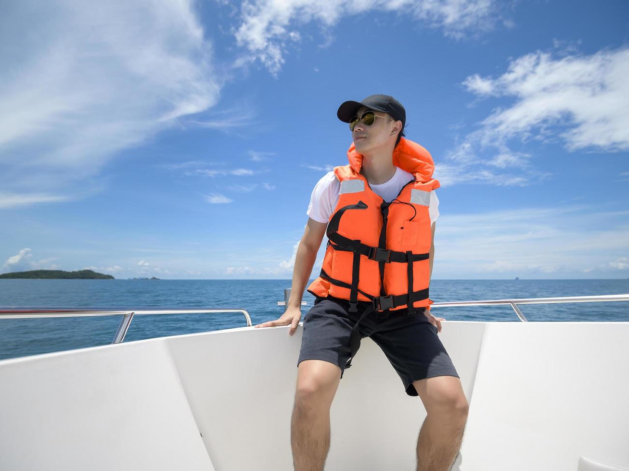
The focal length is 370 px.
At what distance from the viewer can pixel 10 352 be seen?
9.69 m

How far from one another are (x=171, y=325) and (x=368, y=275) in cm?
1267

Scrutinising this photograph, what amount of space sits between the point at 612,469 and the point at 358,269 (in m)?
1.22

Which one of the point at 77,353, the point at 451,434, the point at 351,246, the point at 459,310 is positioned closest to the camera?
the point at 77,353

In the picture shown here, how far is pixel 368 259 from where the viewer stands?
1571 mm

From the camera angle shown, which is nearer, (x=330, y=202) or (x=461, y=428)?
(x=461, y=428)

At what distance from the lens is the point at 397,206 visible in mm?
1628

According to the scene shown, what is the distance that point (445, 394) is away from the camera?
1.30 m

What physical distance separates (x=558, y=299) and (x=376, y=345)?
0.90m

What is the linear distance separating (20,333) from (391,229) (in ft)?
52.4

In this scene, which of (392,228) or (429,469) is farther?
(392,228)

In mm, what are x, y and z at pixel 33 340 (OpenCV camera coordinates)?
(-8586, 3207, 11332)

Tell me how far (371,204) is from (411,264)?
314 millimetres

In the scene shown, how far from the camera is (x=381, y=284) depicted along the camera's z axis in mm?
1578

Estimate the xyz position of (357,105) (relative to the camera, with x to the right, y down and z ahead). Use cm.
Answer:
(20, -61, 172)

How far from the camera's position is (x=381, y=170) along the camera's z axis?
1.82 meters

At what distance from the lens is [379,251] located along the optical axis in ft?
5.15

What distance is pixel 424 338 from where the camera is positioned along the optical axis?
1.46m

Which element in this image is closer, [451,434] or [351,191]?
[451,434]

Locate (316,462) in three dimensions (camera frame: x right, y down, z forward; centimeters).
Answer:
(1, 77, 125)

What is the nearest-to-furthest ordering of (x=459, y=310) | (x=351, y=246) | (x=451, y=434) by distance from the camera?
(x=451, y=434), (x=351, y=246), (x=459, y=310)

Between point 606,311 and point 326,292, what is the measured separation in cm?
1793

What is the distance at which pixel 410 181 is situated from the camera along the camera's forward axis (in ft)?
5.82
